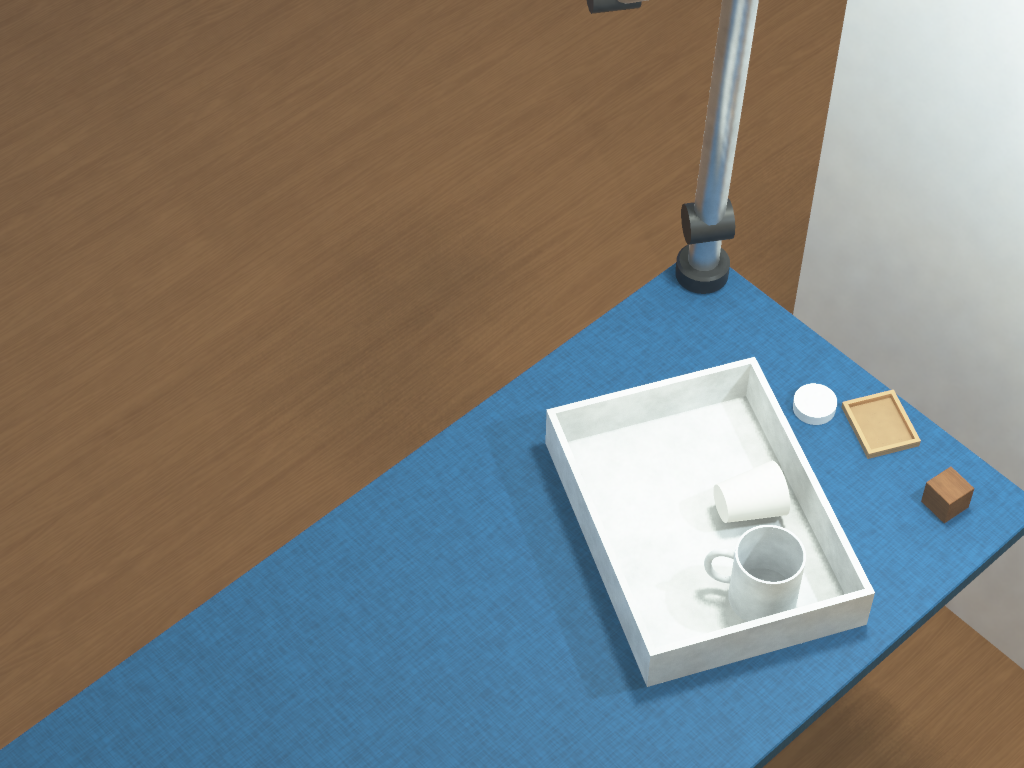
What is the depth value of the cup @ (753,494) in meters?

2.74 metres

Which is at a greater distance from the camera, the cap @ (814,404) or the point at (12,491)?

the point at (12,491)

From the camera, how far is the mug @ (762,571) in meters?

2.74 metres

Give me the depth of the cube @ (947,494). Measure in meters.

2.77 metres

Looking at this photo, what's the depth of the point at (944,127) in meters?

2.98 metres

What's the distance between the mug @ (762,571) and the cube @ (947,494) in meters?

0.27 metres

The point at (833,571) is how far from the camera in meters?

2.74 metres

